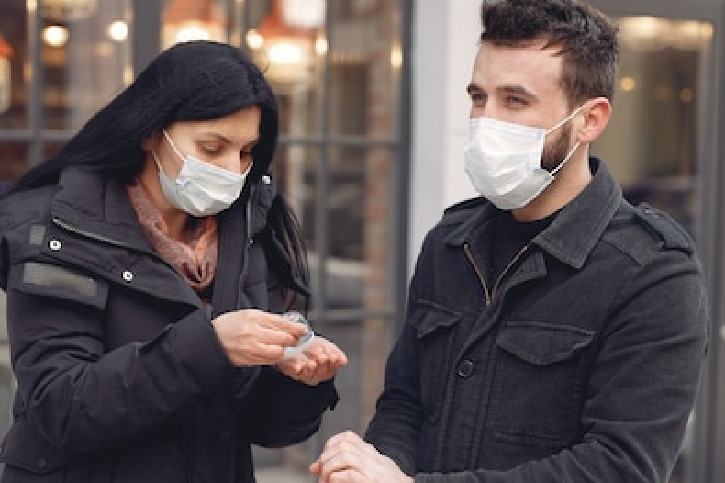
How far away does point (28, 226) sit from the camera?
2.35 meters

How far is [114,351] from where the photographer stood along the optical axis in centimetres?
227

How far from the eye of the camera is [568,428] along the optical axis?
2275 mm

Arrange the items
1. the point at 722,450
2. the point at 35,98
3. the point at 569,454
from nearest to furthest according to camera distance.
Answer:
1. the point at 569,454
2. the point at 35,98
3. the point at 722,450

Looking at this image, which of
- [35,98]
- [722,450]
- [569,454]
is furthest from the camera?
[722,450]

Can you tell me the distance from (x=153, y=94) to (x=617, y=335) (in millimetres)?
912

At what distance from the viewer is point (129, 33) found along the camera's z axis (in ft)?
15.6

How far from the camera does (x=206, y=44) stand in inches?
96.1

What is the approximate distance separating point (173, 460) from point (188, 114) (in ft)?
2.00

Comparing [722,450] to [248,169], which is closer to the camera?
[248,169]

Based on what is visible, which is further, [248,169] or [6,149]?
[6,149]

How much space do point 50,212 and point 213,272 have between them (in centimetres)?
33

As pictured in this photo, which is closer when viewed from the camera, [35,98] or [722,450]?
[35,98]

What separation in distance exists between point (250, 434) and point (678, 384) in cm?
80

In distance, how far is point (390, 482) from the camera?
221 centimetres

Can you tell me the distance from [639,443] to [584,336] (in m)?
0.19

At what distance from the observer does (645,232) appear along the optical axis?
232 cm

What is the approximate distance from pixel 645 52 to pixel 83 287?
14.0 ft

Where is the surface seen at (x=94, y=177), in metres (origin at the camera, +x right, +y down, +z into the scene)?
(-0.48, -0.12, 2.43)

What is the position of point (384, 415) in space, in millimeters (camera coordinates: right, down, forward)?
(42, 331, 2570)

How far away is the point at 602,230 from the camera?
2.33m

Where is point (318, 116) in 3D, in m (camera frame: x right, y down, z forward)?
(-0.17, -0.49, 5.32)

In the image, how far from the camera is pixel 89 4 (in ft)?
15.4
